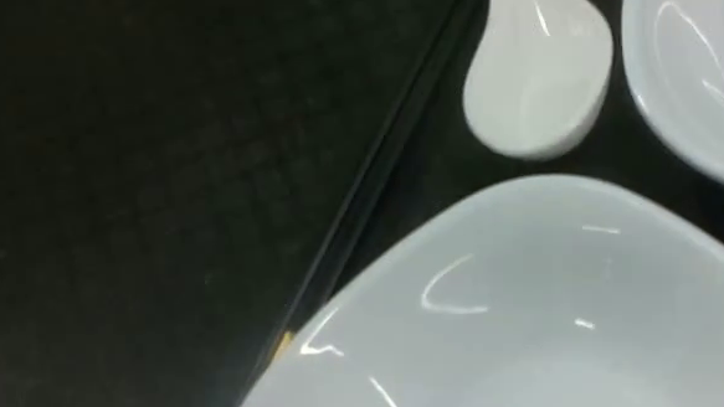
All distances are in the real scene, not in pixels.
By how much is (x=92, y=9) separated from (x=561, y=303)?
0.173m

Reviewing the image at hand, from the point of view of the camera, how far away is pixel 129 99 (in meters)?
0.331

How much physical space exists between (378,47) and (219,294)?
0.084 metres

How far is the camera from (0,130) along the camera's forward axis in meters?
0.335

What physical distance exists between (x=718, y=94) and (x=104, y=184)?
0.166 metres

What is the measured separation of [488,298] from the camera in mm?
268

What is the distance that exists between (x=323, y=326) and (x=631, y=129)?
0.098 metres

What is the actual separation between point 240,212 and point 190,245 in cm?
1.5

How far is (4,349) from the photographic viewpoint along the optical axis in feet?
0.987

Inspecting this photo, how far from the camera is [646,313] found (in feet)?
0.830

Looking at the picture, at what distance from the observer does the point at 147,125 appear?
32.6 centimetres

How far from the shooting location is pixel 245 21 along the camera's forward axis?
0.336 m

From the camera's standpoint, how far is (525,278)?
26.6 cm

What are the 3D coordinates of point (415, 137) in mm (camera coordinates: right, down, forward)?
(14, -18, 305)

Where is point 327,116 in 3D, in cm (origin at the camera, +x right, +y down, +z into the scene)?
(-0.9, -2.4, 31.5)

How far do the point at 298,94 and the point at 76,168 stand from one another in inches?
2.53

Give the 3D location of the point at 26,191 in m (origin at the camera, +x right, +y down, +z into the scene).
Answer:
(-0.091, -0.003, 0.323)

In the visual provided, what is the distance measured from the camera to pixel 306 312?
288 millimetres
